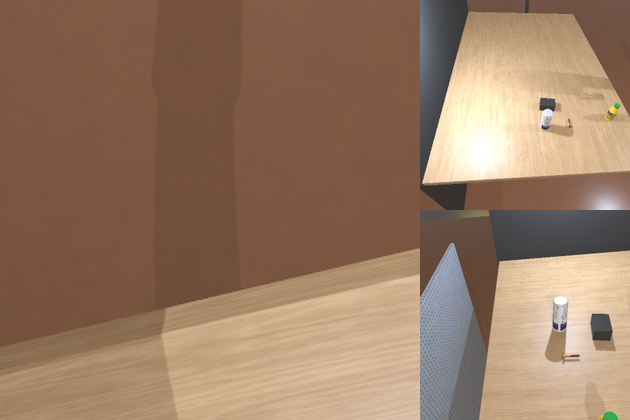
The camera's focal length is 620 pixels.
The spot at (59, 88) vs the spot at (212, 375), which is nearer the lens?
the spot at (212, 375)

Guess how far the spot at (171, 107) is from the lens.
1.2 meters

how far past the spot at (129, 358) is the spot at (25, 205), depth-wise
1.0 meters

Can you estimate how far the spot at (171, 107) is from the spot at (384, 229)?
0.5 meters

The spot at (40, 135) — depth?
1.3 meters

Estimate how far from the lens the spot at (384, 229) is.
1.3 meters

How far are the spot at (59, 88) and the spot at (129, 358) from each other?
1.0 meters

